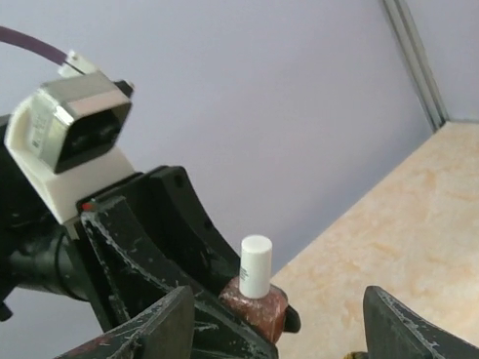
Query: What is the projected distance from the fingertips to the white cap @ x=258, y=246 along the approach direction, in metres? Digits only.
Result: 0.052
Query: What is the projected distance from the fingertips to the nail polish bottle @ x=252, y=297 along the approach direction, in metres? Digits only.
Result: 0.041
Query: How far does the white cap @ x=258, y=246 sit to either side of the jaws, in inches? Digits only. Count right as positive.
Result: -0.5
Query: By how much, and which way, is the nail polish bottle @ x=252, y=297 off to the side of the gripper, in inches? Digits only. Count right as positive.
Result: -0.7
